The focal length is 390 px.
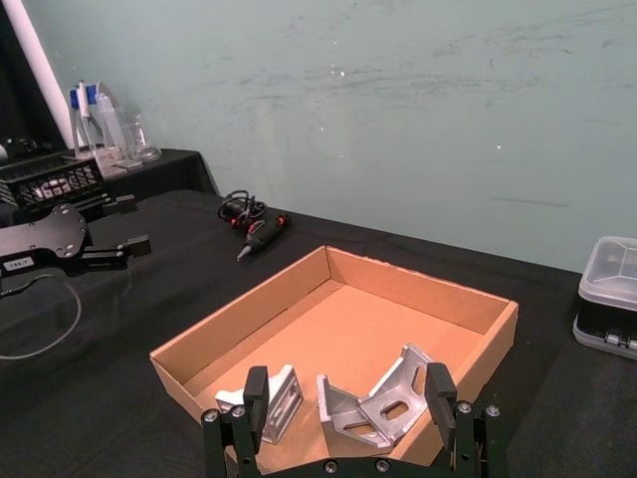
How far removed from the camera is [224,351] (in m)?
0.347

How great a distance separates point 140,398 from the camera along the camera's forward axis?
31.9 centimetres

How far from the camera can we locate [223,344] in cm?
34.6

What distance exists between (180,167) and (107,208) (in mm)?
940

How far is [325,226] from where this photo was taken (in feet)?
1.857

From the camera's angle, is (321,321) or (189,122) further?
(189,122)

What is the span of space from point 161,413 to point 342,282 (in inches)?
8.29

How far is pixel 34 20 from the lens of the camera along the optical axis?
201.8cm

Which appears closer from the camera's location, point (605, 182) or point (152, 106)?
point (605, 182)

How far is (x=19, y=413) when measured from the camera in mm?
327

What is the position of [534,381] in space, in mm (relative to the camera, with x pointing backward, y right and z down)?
(-271, 151, 99)

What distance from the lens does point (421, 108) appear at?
708 mm

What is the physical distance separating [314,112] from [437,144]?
31.7cm

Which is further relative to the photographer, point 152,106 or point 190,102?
point 152,106

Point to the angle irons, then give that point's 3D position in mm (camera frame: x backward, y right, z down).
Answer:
(383, 404), at (-261, 44, 110)

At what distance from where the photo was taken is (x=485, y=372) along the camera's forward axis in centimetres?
26.7

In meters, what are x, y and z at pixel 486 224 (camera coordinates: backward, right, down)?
(-0.717, 0.309, -0.028)

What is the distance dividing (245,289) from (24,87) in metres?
2.522
